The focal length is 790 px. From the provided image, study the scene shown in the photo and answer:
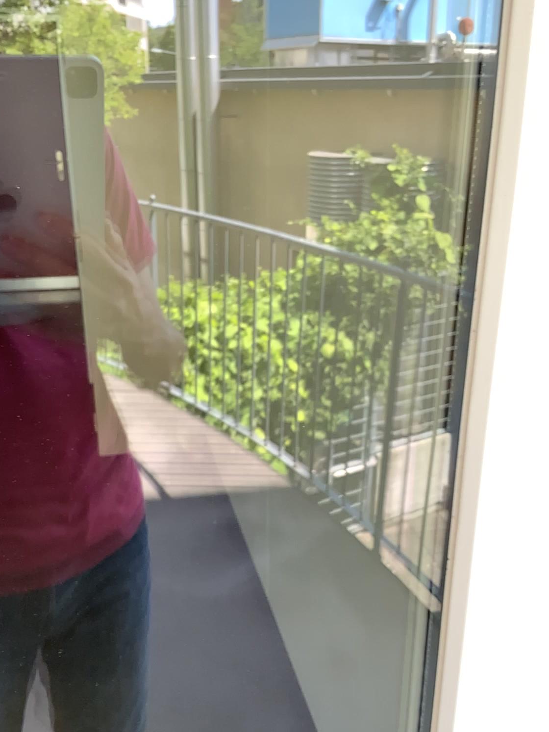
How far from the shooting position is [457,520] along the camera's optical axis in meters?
0.43

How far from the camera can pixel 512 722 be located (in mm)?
461

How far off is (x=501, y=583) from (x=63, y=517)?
0.71 metres

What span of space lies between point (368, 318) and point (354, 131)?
0.33 m

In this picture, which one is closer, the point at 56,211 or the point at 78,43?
the point at 78,43

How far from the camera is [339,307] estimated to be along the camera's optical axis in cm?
157

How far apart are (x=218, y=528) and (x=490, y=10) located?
8.92 feet

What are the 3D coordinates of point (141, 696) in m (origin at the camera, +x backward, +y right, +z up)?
(-2.02, -0.35, -0.86)

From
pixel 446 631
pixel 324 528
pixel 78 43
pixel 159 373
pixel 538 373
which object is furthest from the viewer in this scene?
pixel 324 528

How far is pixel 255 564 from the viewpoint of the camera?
2374mm

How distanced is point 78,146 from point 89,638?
29.6 inches

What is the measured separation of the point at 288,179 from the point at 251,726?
1.38 m

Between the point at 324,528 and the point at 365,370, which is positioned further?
the point at 324,528

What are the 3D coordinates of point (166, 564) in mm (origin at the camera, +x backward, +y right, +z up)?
(-2747, -379, -701)

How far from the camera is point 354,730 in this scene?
60.9 inches

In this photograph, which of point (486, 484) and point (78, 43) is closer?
point (78, 43)

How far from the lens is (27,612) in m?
1.04

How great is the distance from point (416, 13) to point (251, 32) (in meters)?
1.07

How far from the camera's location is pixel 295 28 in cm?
171

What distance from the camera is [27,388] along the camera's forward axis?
95 centimetres

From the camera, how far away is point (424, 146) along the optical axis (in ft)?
3.61

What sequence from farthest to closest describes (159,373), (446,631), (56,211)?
(159,373) > (56,211) > (446,631)

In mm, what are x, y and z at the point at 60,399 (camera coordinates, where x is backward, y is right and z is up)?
(-980, -268, -42)
